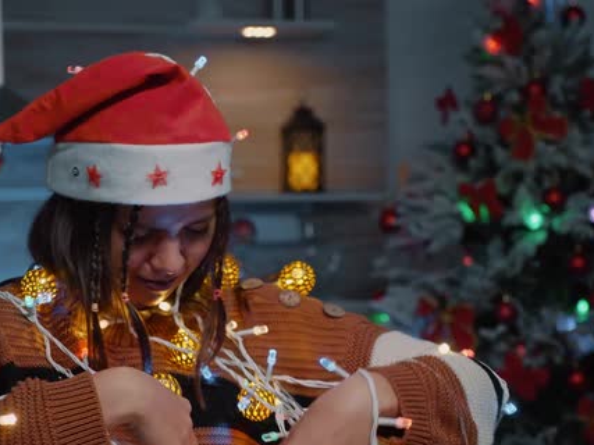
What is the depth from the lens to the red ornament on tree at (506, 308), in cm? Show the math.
Edges: (506, 295), (506, 321)
True size parallel to the image plane ≈ 7.7 cm
Size in the image = 321 - 295 = 26 px
Focal length ≈ 1050 px
Distance = focal length · true size / size in the image = 1050 · 7.7 / 26 = 311.0 cm
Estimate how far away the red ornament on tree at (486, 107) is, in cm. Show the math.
Edges: (486, 94), (486, 124)
True size parallel to the image plane ≈ 9.1 cm
Size in the image = 124 - 94 = 30 px
Distance = focal length · true size / size in the image = 1050 · 9.1 / 30 = 318.5 cm
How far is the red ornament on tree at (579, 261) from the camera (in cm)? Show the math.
Edges: (578, 251), (578, 273)
True size parallel to the image plane ≈ 6.5 cm
Size in the image = 273 - 251 = 22 px
Distance = focal length · true size / size in the image = 1050 · 6.5 / 22 = 310.2 cm
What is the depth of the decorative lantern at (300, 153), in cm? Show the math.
Edges: (303, 103), (303, 192)
True size parallel to the image plane ≈ 29.7 cm
Size in the image = 192 - 103 = 89 px
Distance = focal length · true size / size in the image = 1050 · 29.7 / 89 = 350.4 cm
